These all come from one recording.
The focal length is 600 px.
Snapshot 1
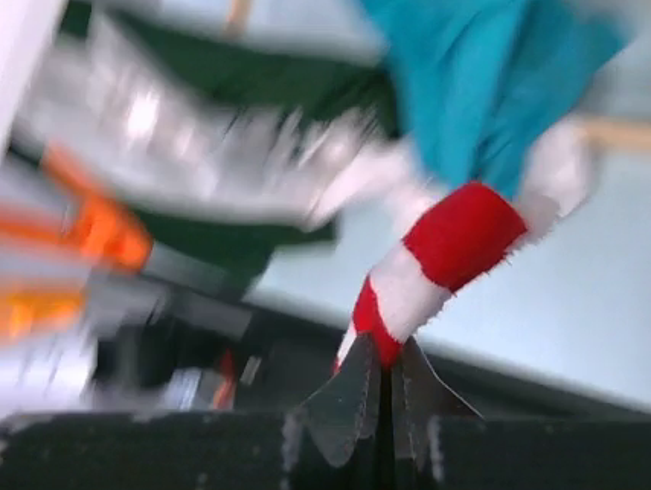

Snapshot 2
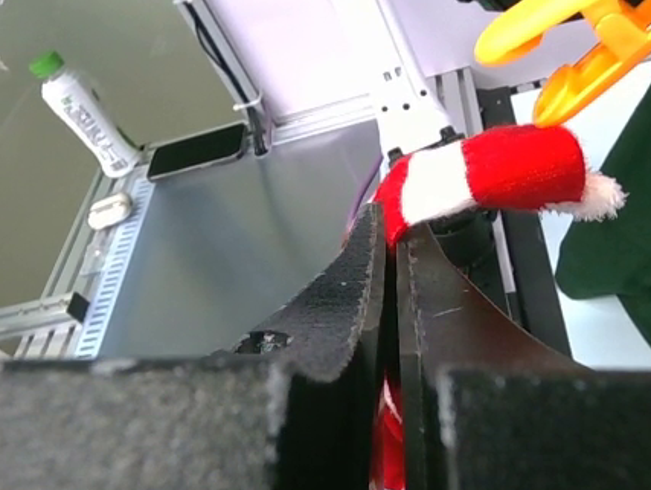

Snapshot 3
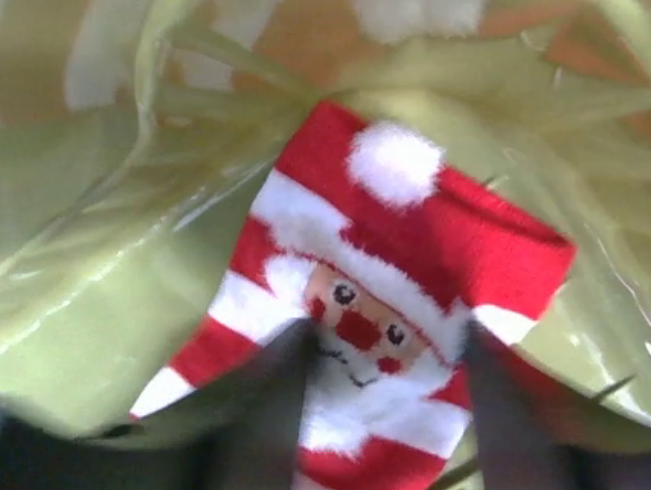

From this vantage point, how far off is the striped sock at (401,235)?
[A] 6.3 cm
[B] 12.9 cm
[B]
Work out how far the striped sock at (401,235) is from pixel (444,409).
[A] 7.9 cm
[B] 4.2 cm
[B]
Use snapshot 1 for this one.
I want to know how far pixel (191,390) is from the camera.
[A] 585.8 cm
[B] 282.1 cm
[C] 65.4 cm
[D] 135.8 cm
[C]
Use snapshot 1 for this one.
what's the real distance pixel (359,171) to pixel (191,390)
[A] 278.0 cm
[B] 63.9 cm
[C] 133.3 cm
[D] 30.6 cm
[D]
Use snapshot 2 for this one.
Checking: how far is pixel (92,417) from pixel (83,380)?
0.3 cm.
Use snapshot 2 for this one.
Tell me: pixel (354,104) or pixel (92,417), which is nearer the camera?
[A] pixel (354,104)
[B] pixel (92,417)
[B]
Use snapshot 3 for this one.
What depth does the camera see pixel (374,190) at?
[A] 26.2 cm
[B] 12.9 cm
[B]
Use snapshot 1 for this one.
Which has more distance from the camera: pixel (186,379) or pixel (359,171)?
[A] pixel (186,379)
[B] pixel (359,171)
[A]
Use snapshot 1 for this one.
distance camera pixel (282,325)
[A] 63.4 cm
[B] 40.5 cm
[A]
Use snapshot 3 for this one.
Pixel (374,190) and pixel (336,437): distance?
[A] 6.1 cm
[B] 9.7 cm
[A]
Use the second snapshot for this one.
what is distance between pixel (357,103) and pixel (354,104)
0.4 cm.
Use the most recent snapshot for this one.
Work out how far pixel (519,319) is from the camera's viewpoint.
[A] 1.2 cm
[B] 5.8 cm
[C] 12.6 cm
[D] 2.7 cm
[C]
